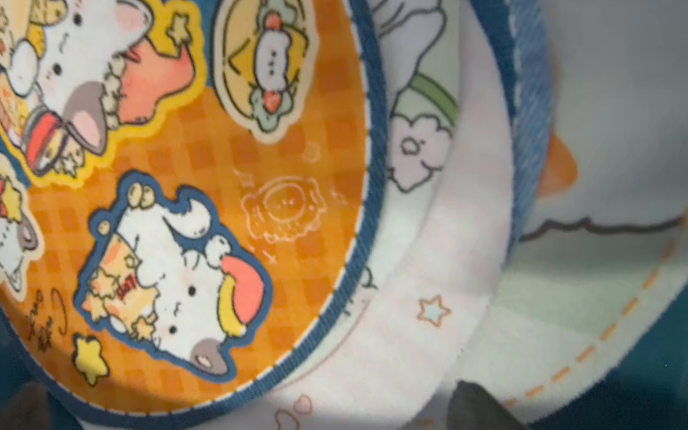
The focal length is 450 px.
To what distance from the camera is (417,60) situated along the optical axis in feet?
0.341

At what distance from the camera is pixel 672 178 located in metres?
0.121

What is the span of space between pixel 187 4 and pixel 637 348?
5.73 inches

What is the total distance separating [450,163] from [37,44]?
12.3 cm

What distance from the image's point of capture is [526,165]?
0.114 m

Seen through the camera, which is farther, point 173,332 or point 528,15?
point 173,332

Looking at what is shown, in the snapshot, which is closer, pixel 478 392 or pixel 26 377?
pixel 478 392

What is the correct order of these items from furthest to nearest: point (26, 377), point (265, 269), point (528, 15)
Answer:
1. point (26, 377)
2. point (265, 269)
3. point (528, 15)

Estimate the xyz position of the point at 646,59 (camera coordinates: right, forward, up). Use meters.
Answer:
(0.063, 0.111, 0.032)

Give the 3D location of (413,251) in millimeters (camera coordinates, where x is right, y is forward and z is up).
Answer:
(15, 118, -8)

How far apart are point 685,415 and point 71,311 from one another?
0.591 ft

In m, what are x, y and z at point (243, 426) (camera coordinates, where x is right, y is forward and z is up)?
(-0.032, 0.140, -0.060)

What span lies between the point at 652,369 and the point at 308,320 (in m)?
0.091

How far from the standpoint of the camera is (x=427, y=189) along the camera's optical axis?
113 mm

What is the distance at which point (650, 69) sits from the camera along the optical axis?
11.1 centimetres

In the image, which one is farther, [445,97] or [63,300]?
[63,300]

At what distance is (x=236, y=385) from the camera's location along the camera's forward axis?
0.135 metres

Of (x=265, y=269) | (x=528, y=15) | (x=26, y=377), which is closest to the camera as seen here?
(x=528, y=15)

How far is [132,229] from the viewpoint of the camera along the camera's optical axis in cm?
12.9

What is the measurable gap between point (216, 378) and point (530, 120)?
10.6 centimetres

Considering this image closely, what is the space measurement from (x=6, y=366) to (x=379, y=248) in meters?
0.159

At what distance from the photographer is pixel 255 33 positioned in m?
0.105

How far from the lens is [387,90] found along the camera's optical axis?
10.6 centimetres
